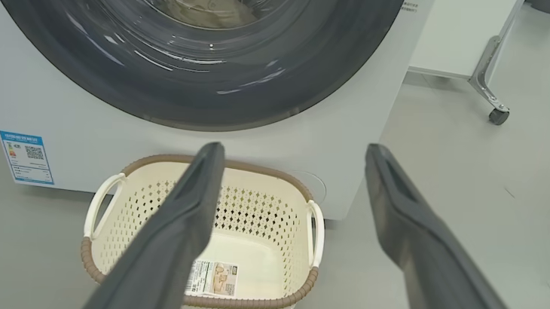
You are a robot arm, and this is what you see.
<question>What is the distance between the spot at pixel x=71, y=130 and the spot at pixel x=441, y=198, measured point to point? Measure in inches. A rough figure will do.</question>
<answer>Best guess: 30 in.</answer>
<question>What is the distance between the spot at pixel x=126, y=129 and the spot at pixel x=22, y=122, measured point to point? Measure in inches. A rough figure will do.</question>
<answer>Best guess: 6 in.</answer>
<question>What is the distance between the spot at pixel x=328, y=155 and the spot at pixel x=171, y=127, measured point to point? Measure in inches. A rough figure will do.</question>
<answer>Best guess: 10 in.</answer>
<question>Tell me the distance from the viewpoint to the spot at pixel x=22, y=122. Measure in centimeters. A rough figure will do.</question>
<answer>About 56 cm.</answer>
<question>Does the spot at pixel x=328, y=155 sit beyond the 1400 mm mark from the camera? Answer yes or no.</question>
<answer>no</answer>
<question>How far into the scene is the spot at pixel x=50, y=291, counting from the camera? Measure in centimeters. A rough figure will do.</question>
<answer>Looks like 56 cm.</answer>
